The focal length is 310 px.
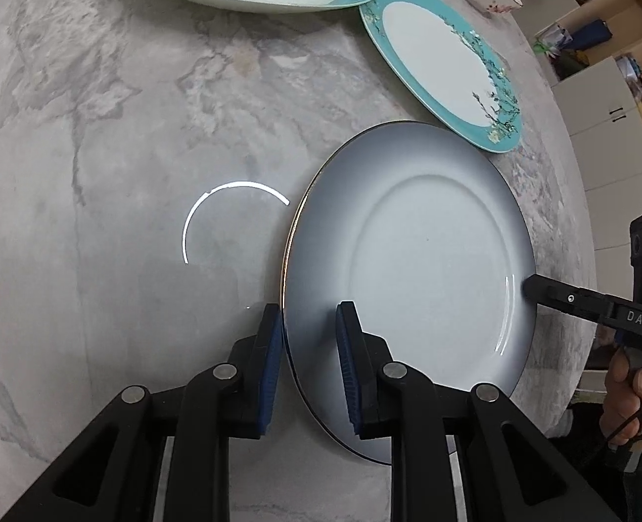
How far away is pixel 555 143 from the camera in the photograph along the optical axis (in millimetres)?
338

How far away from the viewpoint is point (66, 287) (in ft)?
0.352

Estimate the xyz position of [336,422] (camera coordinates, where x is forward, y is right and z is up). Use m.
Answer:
(0.140, 0.008, -0.082)

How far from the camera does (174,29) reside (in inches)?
5.31

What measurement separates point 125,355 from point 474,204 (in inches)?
9.43

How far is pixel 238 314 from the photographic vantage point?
141mm

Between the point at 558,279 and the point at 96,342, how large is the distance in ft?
1.365

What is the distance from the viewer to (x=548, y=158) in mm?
299

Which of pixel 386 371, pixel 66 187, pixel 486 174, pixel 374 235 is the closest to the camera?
pixel 386 371

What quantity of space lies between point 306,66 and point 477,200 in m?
0.155

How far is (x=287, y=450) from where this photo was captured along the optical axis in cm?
14.3

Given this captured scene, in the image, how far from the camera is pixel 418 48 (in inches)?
8.38

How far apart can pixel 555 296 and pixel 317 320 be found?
192mm

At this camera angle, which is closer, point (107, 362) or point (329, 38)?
point (107, 362)

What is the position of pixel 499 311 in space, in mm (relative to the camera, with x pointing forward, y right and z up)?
(208, 140, -42)

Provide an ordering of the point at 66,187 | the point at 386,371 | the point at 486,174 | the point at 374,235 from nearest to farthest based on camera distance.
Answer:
the point at 386,371, the point at 66,187, the point at 374,235, the point at 486,174

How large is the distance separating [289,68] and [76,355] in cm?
20.4

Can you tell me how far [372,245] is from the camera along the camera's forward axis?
0.550 ft

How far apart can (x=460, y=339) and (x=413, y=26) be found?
274 millimetres

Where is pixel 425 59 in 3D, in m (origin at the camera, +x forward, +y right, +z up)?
(0.214, 0.094, 0.174)

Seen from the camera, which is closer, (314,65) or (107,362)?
(107,362)

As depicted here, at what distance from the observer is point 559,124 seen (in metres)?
0.370

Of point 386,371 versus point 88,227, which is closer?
point 386,371
